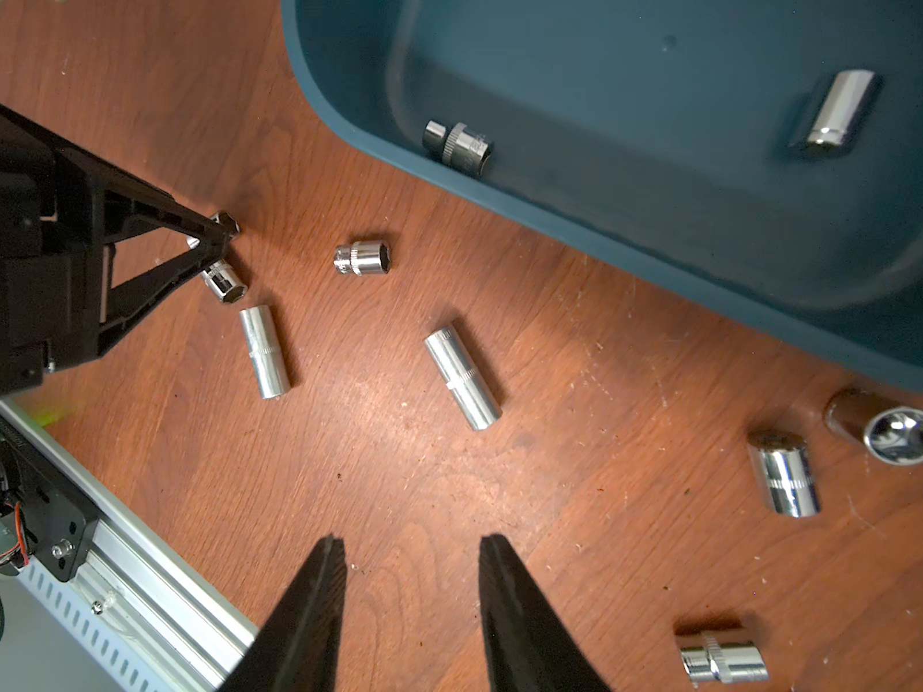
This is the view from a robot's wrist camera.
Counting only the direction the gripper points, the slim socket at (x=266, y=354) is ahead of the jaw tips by 0.123 meters.
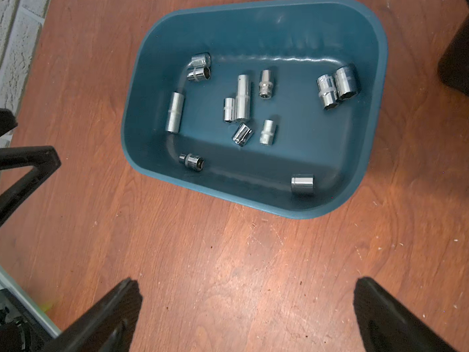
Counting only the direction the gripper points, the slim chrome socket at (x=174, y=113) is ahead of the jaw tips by 0.220 meters.
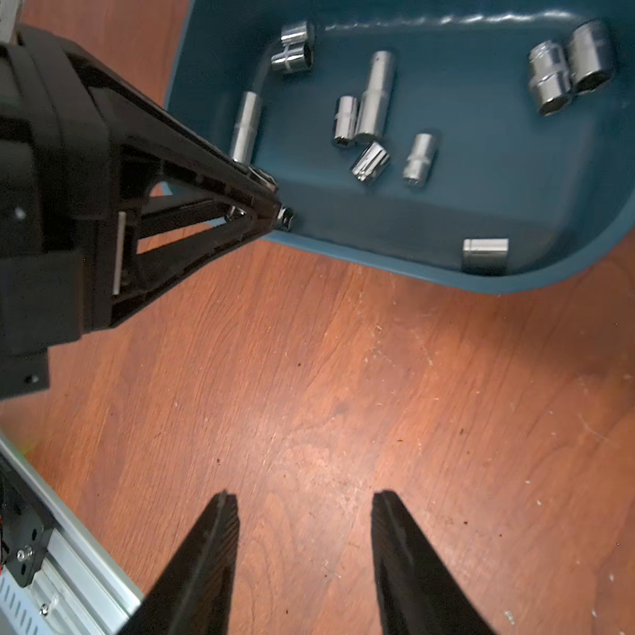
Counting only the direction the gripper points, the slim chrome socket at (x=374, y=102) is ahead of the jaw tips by 0.183 meters.
